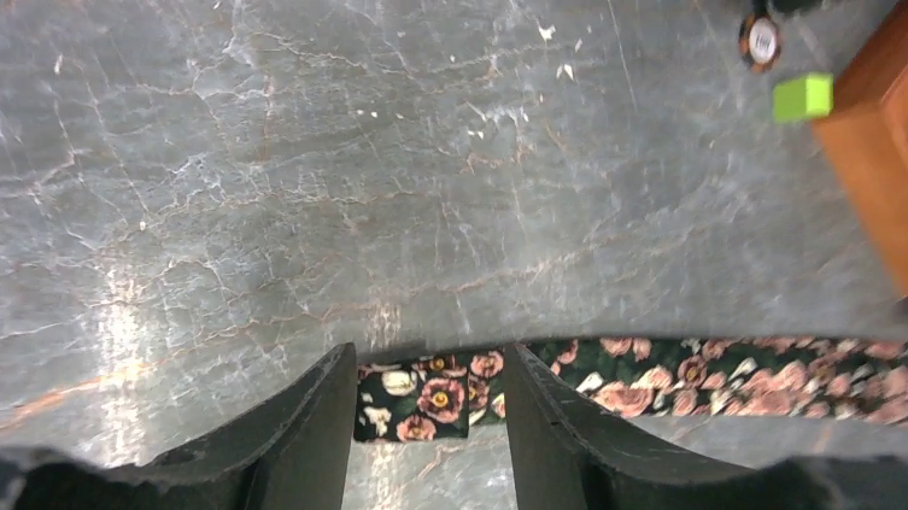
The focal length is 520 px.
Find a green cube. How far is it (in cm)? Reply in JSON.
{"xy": [802, 95], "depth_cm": 35.1}
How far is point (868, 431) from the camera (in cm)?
43.2
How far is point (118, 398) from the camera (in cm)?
23.0
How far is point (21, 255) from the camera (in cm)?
21.4
